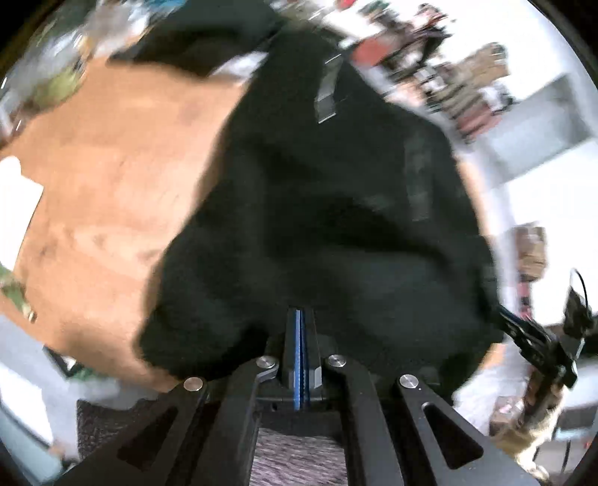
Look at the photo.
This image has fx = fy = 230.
The depth of pixel (143,109) is 222 millimeters.
Measured from the camera, the farther of pixel (214,268) and pixel (274,149) is pixel (274,149).
Straight-line distance, the bulky black fleece jacket at (336,224) to pixel (470,157): 2907 millimeters.
The distance between the lens and the bulky black fleece jacket at (336,224) is 244 millimeters.
From pixel (228,226) to pixel (214,268) it is 42 millimeters.
The depth of pixel (354,186) is 275 millimeters.
For pixel (266,170) versus pixel (470,157), the deeper object is pixel (470,157).
